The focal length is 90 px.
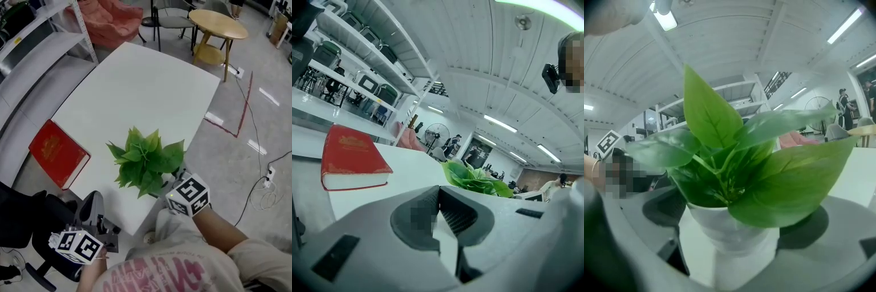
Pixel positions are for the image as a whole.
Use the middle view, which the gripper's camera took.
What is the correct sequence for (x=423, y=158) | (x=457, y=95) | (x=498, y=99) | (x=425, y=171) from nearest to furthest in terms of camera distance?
(x=425, y=171), (x=423, y=158), (x=498, y=99), (x=457, y=95)

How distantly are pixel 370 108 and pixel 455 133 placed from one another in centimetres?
439.9

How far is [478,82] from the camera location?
73.85 inches

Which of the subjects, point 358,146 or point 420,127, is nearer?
point 358,146

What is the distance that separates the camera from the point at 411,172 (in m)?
0.385

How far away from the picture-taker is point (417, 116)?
4462mm

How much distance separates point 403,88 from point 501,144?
5099mm

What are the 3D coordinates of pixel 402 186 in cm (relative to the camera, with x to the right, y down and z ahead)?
(-11.7, 13.7, 26.1)

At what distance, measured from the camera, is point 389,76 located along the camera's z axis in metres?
0.991

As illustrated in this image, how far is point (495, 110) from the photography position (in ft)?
8.364

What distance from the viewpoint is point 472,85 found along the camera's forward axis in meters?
2.133

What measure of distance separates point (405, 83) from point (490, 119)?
8.702ft

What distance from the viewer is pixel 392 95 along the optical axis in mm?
1012

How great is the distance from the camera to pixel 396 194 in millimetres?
214

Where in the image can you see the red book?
[350,153]

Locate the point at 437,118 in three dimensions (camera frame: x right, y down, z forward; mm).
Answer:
(-17, -1664, 5004)

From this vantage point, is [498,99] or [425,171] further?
[498,99]

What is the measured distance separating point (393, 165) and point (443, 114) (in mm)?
4987
